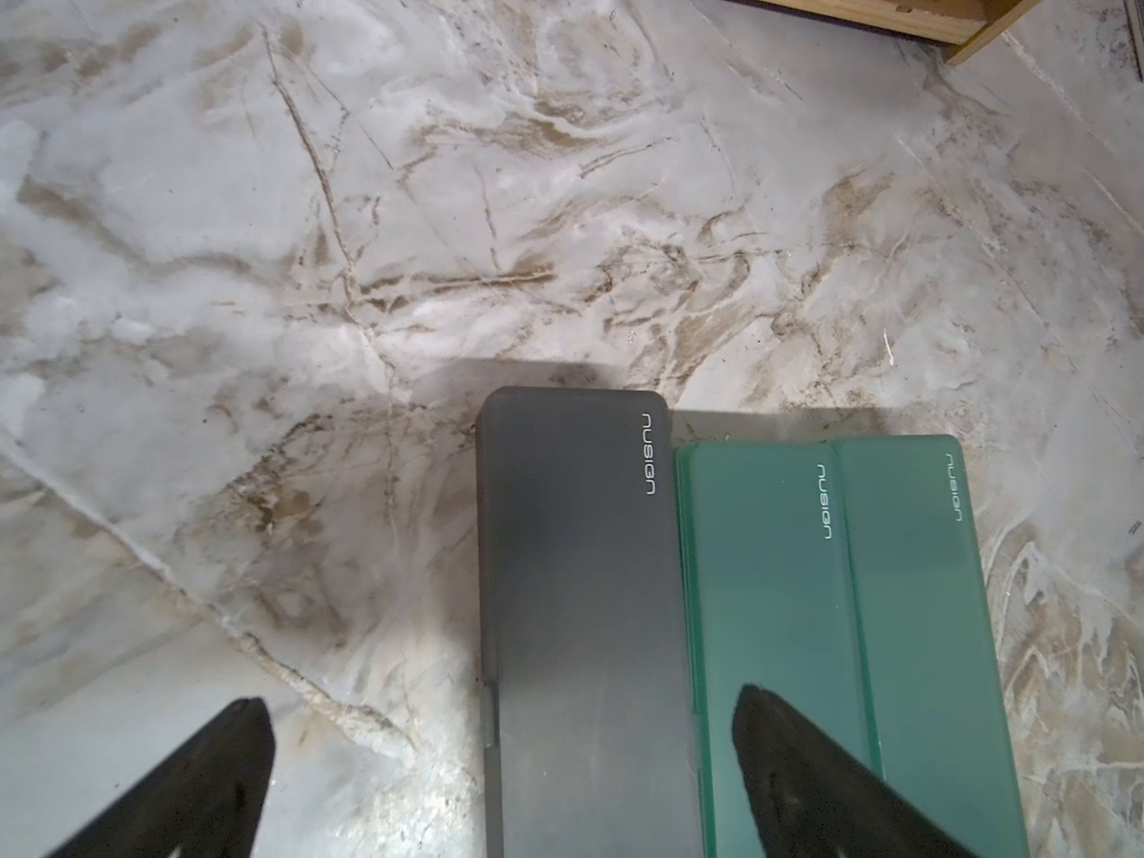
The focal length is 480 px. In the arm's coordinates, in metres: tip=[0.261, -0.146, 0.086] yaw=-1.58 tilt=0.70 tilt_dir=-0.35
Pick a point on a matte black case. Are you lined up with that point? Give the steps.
Matte black case: at (590, 770)
Going straight down, the gripper lands at: (444, 641)
Gap right in the picture ≈ 0.041 m
Gap up in the picture ≈ -0.033 m
Picture right, in the arm's axes = (cos(yaw), sin(yaw)) = (cos(-1.58), sin(-1.58)) = (-0.009, -1.000)
Picture up, in the arm's axes = (-sin(yaw), cos(yaw)) = (1.000, -0.009)
Move = gap right * picture right + gap up * picture up = 0.041 * (-0.009, -1.000) + (-0.033) * (1.000, -0.009) = (-0.033, -0.041) m
Target = tip + move = (0.261, -0.146) + (-0.033, -0.041) = (0.228, -0.187) m
Length of the move = sqrt((-0.033)^2 + (-0.041)^2) = 0.053 m
Lined up (within 0.02 m)? 0.053 >= 0.02, so no
